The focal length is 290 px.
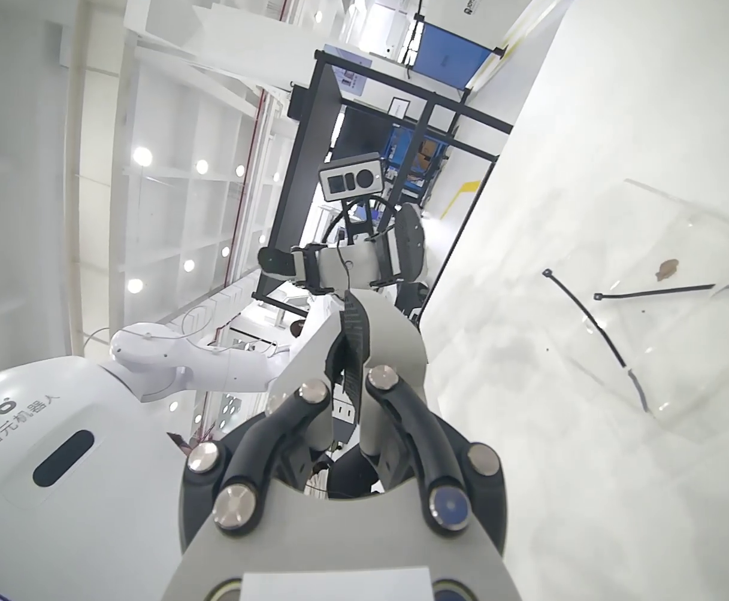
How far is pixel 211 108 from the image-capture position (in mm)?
3325

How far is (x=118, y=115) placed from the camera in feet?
7.391

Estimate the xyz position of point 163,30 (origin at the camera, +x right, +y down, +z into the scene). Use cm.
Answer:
(-168.7, -226.5, 217.1)

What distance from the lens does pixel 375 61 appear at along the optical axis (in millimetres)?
3358

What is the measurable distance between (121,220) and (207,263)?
5.704ft

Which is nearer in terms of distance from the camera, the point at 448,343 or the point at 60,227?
the point at 448,343

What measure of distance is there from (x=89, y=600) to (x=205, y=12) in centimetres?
381.2

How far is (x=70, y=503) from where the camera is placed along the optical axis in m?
0.258

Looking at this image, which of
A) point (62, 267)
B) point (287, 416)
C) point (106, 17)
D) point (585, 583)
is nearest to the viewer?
point (287, 416)

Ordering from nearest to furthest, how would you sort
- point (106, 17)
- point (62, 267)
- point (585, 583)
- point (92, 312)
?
point (585, 583) → point (106, 17) → point (62, 267) → point (92, 312)

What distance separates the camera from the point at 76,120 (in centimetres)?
217.1

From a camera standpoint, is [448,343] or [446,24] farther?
[446,24]

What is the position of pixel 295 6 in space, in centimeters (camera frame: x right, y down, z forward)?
(-83.0, -353.4, 321.1)

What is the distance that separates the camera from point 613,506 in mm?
141

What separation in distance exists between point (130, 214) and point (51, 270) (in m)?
0.842

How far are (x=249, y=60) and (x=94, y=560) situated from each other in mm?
3432

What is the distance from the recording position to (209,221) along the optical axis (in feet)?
13.228

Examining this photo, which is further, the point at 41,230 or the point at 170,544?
the point at 41,230

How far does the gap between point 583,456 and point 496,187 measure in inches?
16.68

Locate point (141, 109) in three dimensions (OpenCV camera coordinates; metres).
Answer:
(-2.093, -1.772, 2.499)

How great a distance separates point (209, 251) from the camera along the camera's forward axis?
429.6cm

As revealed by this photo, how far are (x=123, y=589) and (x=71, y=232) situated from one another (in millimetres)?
3367

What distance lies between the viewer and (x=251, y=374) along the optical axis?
0.542 metres
